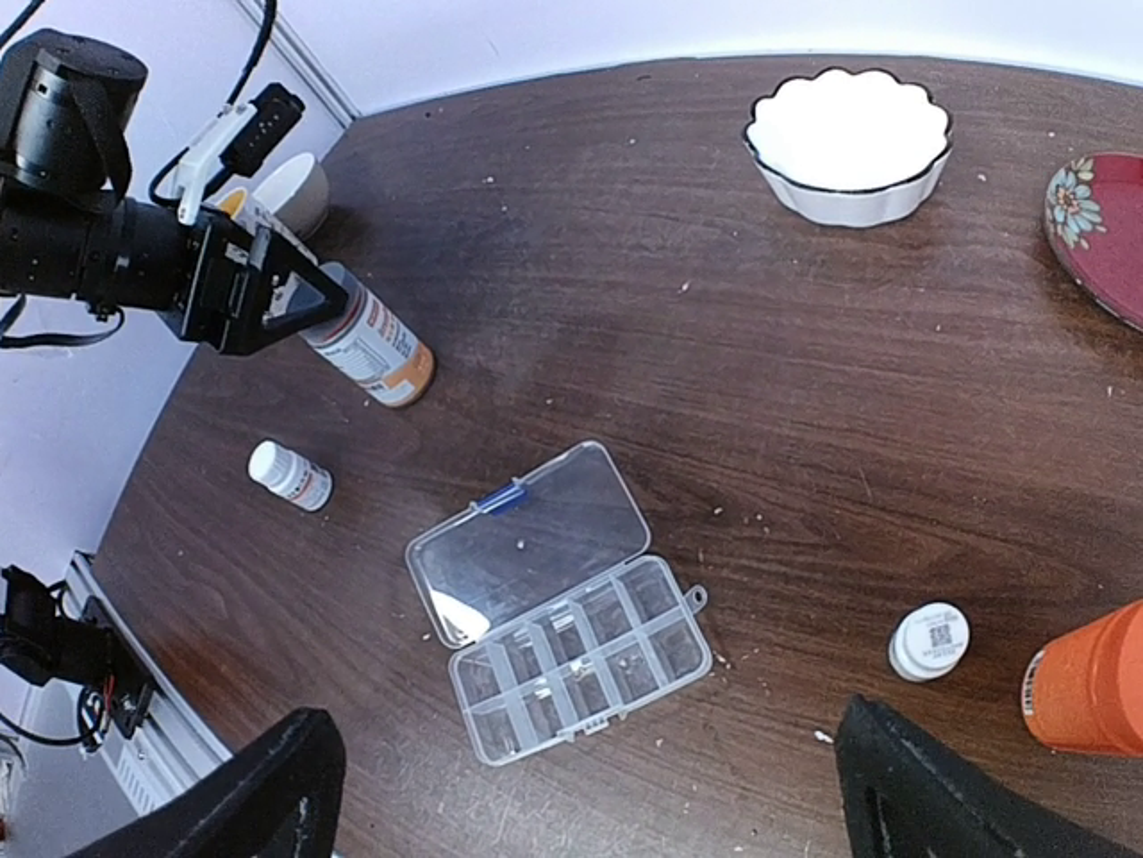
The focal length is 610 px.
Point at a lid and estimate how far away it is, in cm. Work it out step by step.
Position in the image: (565, 522)
Edge pixels: (496, 492), (552, 598)
Apparent span = √((552 - 496)² + (598 - 492)²) = 120 px
Actual span ≈ 6.4 cm
Distance = focal length × actual span / apparent span = 610 × 6.4 / 120 = 32.5 cm
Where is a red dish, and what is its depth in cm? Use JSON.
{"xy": [1090, 242], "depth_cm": 26.6}
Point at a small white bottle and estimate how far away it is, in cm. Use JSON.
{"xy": [275, 465], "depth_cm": 37.6}
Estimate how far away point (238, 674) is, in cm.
37.7
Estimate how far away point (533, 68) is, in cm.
61.0
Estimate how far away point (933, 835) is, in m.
0.063
